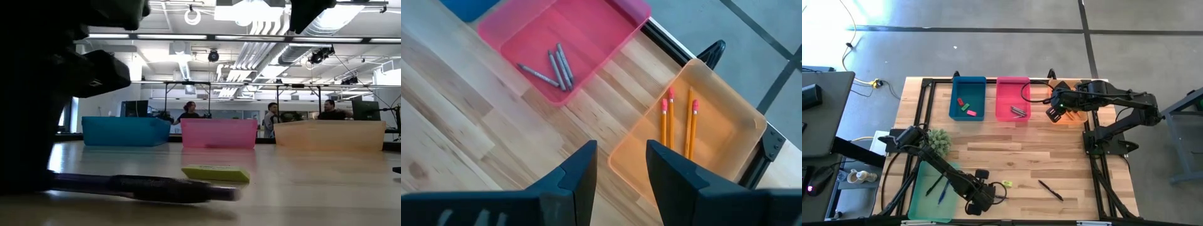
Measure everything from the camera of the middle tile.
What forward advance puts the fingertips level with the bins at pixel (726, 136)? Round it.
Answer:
Close to 28 cm.
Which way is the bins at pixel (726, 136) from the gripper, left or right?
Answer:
Right, I think.
